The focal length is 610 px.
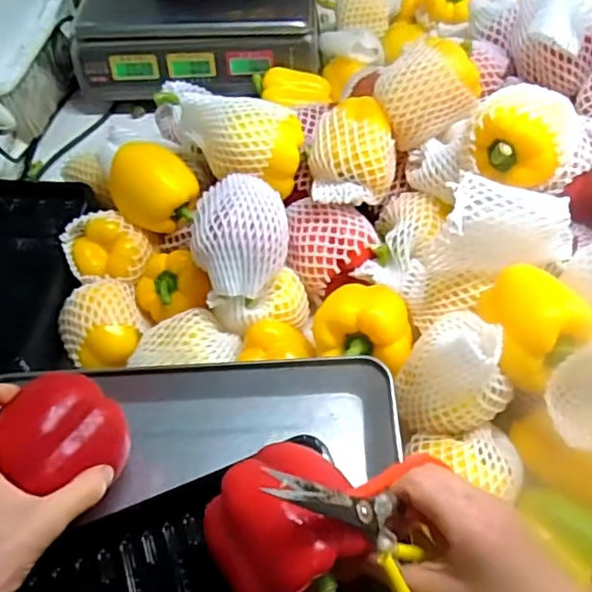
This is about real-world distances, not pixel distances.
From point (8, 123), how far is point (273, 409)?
19.71 inches

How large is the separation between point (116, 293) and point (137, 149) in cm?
15.0

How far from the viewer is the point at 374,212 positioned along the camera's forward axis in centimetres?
66.8

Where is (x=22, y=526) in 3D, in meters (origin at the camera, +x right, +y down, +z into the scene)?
(-0.155, 0.131, 0.351)

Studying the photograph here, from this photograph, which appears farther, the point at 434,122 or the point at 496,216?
the point at 434,122

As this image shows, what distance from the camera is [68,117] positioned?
90.2 cm

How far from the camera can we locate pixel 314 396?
47.4 cm

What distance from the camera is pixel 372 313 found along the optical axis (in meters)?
0.546

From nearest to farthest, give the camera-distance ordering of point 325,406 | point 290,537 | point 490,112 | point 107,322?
point 290,537 → point 325,406 → point 490,112 → point 107,322

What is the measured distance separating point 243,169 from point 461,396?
1.010ft

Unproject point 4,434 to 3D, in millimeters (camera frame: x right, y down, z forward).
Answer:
(-181, 86, 386)

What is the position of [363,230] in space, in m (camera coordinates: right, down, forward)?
(0.070, -0.067, 0.621)

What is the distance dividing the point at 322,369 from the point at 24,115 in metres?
0.610

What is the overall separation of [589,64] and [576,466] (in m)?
0.433

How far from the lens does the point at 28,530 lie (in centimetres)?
35.1

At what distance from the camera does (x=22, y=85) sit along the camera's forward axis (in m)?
0.842

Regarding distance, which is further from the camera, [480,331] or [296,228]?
[296,228]

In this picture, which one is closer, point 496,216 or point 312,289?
point 496,216

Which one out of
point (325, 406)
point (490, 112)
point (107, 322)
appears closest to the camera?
point (325, 406)

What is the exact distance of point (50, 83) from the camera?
90.3 cm

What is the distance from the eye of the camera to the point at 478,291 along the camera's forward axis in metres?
0.556

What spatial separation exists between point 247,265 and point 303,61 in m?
0.426

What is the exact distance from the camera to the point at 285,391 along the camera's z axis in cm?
47.9
